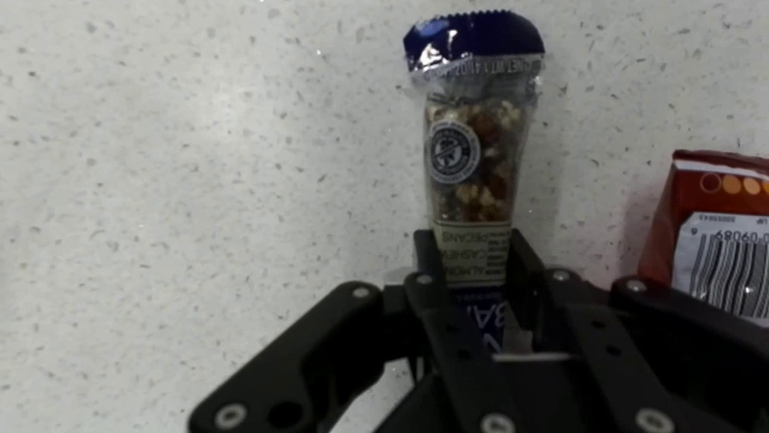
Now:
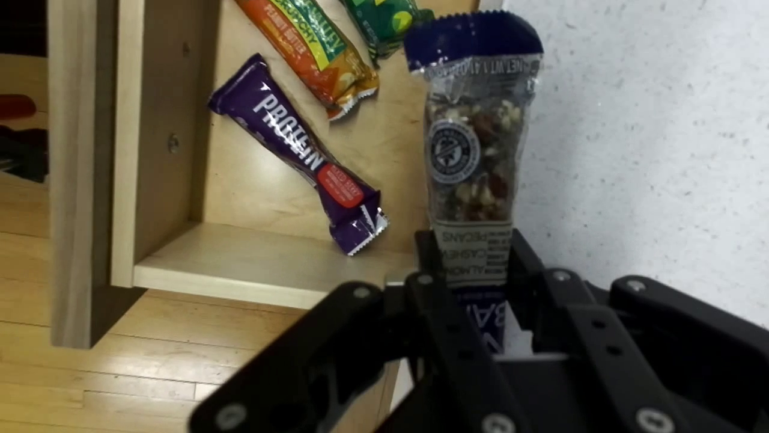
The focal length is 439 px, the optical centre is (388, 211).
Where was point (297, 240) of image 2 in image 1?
out of view
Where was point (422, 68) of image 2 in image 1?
moved
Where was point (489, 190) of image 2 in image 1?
moved
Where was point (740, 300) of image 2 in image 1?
out of view
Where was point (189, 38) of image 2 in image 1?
out of view
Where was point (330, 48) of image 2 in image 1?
out of view
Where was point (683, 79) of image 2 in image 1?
out of view
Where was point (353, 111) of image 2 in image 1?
out of view
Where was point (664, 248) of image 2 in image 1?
out of view
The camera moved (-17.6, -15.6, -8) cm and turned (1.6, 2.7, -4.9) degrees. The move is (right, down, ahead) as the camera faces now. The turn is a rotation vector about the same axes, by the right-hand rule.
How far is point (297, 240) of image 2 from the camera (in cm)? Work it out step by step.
Match in image 1: out of view, so can't triangulate
Depth by eye: about 33.4 cm
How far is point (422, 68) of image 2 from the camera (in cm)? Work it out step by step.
Match in image 1: it moved, so can't triangulate
Depth by eye: about 12.9 cm
